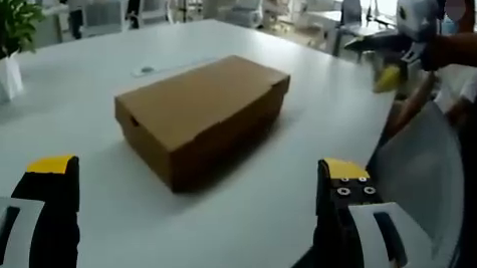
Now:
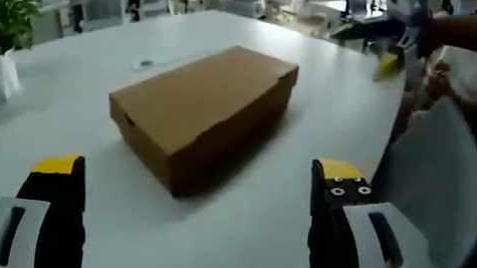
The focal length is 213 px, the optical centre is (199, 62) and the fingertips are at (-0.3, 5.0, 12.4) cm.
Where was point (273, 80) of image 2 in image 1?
[266, 87]
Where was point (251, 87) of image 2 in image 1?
[246, 93]
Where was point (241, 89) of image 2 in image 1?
[237, 95]
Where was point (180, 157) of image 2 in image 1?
[179, 154]
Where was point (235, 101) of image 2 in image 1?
[231, 106]
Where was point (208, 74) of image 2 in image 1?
[206, 81]
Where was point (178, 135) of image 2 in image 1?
[179, 134]
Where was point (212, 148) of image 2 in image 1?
[208, 148]
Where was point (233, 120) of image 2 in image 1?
[228, 123]
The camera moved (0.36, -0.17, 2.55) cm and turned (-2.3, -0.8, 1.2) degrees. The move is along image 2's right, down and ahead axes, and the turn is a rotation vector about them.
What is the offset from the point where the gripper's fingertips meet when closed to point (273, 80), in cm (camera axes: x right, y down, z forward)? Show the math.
In image 1: (266, 87)
Lens distortion: small
Without the rotation = (266, 87) rotated by (2.3, 0.8, -1.2) degrees = (269, 77)
Parallax in x = 269 - 273 = -4 px, too small to triangulate
Depth by eye: about 32.9 cm
Right of the camera: about 12.1 cm
Down from the camera: about 3.0 cm
From the fingertips = (right, down, depth) - fingertips = (12.1, 3.0, 32.9) - (-0.3, 5.0, 12.4) = (12.4, -2.0, 20.5) cm
Between the fingers? no
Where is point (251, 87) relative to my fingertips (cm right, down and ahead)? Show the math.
In image 1: (246, 93)
Lens distortion: small
Without the rotation = (246, 93) rotated by (2.3, 0.8, -1.2) degrees = (249, 83)
Parallax in y = 83 - 87 = -4 px, too small to triangulate
Depth by eye: about 31.1 cm
Right of the camera: about 7.9 cm
Down from the camera: about 3.9 cm
From the fingertips = (right, down, depth) - fingertips = (7.9, 3.9, 31.1) - (-0.3, 5.0, 12.4) = (8.2, -1.1, 18.7) cm
Between the fingers? no
